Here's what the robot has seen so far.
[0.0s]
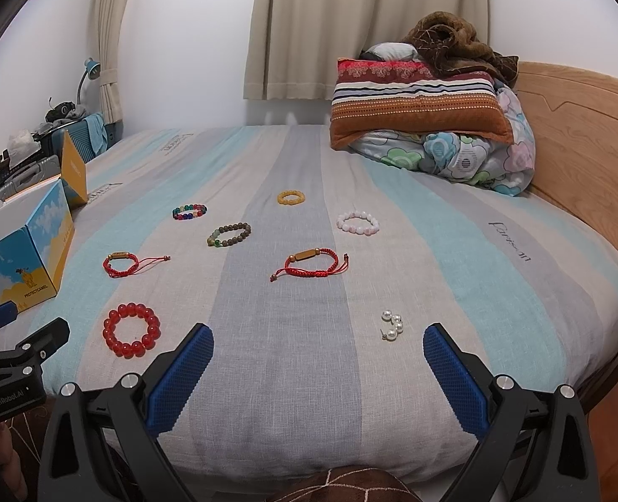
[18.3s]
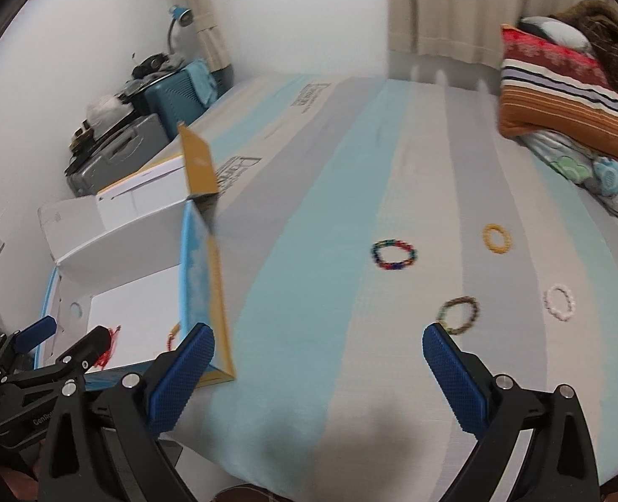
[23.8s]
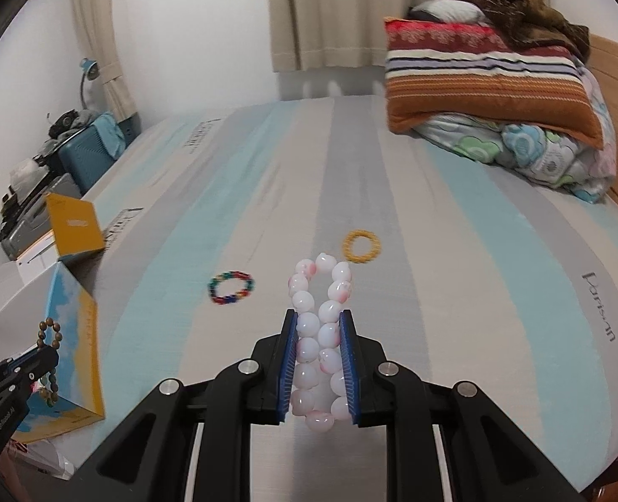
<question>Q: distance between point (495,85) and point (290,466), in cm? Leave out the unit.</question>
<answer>83.9</answer>
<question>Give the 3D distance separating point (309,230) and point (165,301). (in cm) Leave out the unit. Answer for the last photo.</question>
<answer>26.7</answer>
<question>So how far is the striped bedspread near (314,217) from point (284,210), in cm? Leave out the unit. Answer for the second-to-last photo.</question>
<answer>6.4</answer>
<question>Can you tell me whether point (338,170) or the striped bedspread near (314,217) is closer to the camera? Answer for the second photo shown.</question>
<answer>striped bedspread near (314,217)</answer>
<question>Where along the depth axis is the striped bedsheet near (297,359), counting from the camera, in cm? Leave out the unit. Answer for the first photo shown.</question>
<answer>22.3</answer>
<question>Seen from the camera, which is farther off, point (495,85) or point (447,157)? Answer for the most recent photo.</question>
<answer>point (447,157)</answer>
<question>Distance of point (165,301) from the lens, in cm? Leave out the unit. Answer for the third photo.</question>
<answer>35.6</answer>
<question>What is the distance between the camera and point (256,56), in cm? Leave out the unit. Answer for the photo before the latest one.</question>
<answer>103.4</answer>
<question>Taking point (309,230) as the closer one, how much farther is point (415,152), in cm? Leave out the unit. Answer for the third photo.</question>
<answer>20.0</answer>
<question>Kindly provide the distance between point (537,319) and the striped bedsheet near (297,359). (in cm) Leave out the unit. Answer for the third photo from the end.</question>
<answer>31.9</answer>
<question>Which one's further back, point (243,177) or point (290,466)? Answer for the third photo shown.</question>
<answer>point (243,177)</answer>
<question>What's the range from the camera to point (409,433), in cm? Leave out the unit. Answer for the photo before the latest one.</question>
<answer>22.4</answer>
